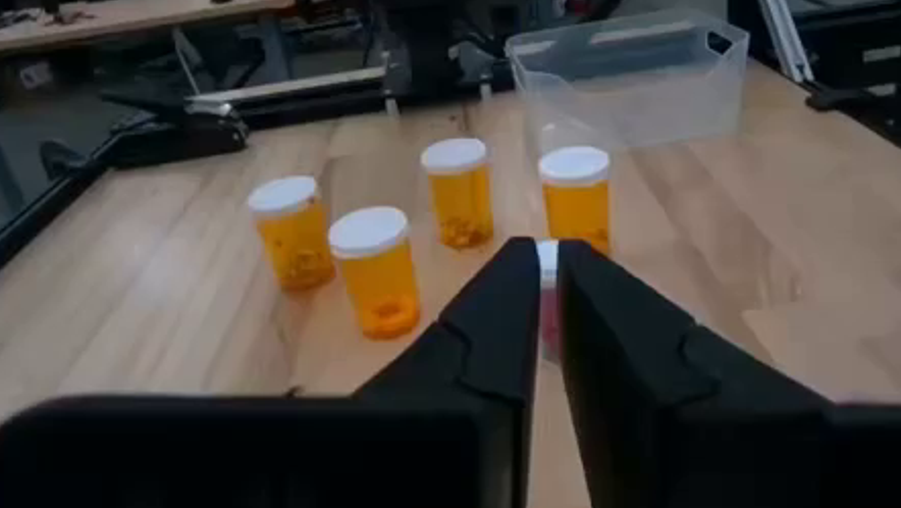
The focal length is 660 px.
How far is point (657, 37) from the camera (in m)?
0.699
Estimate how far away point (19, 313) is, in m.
0.480
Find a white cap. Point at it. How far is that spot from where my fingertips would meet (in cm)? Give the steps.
Where the fingertips would meet: pixel (559, 277), depth ~ 11.0 cm
White cap: pixel (367, 233), depth ~ 37.7 cm
Ahead = object depth - fingertip depth = 37.7 - 11.0 = 26.7 cm
Right of the fingertips ~ -8.5 cm
Down from the fingertips ~ 2.2 cm
Straight-line distance = sqrt(ahead**2 + right**2 + down**2) = sqrt(26.7**2 + (-8.5)**2 + 2.2**2) = 28.1 cm
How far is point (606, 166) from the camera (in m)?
0.417
